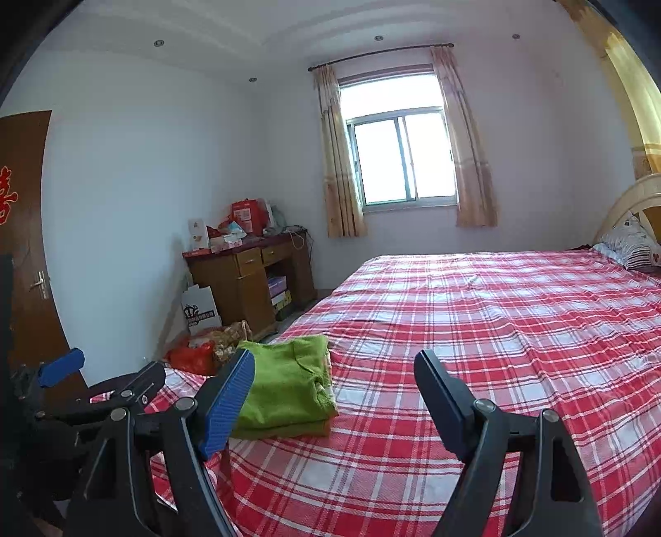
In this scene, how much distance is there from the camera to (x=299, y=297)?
2472mm

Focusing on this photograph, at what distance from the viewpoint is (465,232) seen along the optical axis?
2.07 metres

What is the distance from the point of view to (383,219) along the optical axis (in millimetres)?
2340

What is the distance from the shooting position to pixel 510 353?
0.43m

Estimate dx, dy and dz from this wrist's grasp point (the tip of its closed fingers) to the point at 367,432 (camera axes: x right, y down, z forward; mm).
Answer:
(52, 183, 198)

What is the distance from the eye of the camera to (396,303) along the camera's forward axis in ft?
2.60

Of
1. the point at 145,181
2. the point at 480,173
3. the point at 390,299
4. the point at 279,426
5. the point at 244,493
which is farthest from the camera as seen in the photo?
the point at 480,173

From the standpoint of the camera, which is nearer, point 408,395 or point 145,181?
point 408,395

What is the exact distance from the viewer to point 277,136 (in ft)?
8.11

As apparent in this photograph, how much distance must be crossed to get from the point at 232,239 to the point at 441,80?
2378 mm

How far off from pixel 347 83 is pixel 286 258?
1.98m

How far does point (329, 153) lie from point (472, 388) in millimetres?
2380

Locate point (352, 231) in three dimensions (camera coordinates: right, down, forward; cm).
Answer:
(19.5, -49.4, 237.9)

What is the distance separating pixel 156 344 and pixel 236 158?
77.55 inches

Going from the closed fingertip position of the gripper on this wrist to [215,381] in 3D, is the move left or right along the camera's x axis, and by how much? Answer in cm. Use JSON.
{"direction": "left", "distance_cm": 5.0}

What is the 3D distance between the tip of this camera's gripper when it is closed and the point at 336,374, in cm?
37.8

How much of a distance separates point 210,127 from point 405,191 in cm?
203.5

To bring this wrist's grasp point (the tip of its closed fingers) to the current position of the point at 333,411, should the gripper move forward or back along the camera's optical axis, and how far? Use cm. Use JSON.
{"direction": "forward", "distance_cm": 21.5}

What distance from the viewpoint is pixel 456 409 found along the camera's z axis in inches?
3.15

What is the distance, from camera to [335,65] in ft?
6.60

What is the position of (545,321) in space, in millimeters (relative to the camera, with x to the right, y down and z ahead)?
(565, 102, 492)

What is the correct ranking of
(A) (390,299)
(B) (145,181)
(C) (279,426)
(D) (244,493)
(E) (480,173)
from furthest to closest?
(E) (480,173)
(B) (145,181)
(A) (390,299)
(C) (279,426)
(D) (244,493)

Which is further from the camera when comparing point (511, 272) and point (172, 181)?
point (172, 181)

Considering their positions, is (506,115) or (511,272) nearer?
(511,272)

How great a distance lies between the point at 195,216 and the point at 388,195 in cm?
180.5

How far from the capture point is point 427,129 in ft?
6.59

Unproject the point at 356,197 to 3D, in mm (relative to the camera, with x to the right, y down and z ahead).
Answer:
(227, -809, 2283)
